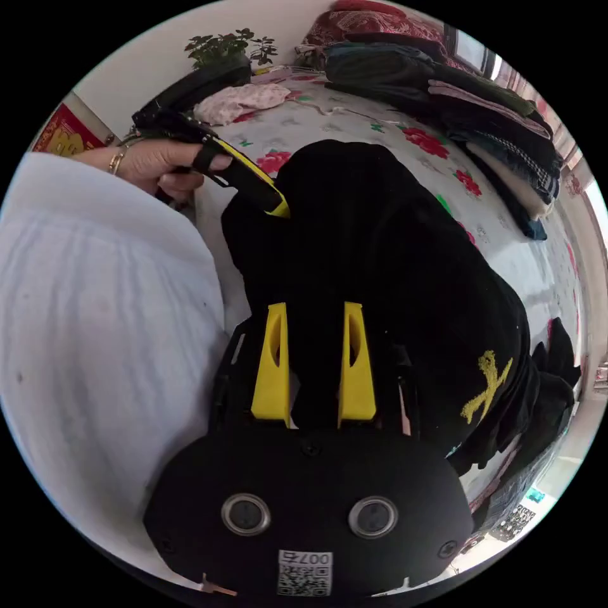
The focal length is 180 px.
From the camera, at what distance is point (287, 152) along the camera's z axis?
34.3 cm
